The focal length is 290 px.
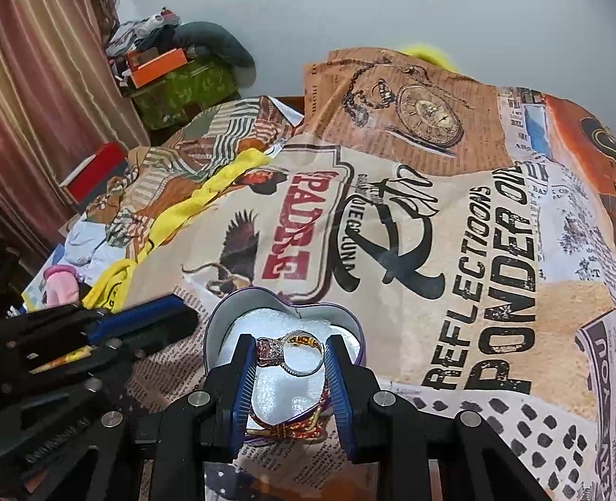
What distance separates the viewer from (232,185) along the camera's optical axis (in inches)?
11.72

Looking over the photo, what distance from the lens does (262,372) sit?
0.160 m

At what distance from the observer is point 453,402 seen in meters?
0.127

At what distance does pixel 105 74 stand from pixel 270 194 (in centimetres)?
169.2

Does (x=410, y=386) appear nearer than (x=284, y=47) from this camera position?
Yes

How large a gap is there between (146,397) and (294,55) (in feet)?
5.061

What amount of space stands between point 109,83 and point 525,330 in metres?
1.916

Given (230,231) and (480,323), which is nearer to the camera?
(480,323)

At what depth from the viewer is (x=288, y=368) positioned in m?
0.159

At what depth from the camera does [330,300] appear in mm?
215

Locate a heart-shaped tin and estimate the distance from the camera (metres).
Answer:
[344, 321], 0.171 metres

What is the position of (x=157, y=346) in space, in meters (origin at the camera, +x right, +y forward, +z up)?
(-0.071, 0.118, -0.044)

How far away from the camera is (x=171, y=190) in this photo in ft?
2.205

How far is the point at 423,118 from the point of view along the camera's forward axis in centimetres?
42.6

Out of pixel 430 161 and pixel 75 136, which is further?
pixel 75 136

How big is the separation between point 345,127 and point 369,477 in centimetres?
44.8

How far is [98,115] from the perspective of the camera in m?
1.201

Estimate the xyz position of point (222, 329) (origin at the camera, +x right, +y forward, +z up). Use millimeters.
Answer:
(-58, 186, -53)

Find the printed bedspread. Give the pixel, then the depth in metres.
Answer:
[459, 245], 0.213 metres
